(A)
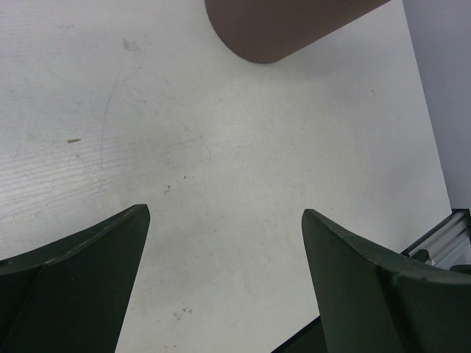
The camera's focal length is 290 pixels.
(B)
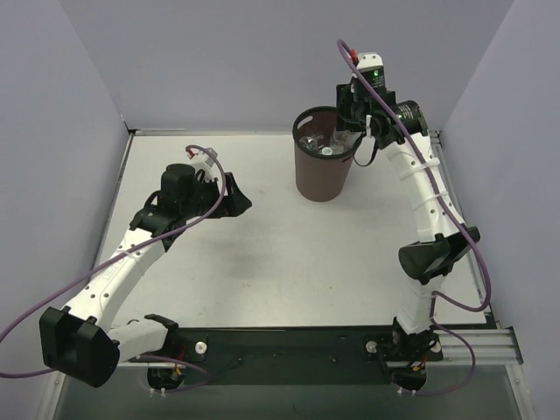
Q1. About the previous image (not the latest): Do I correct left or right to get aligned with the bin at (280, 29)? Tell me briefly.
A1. From what I can see, right.

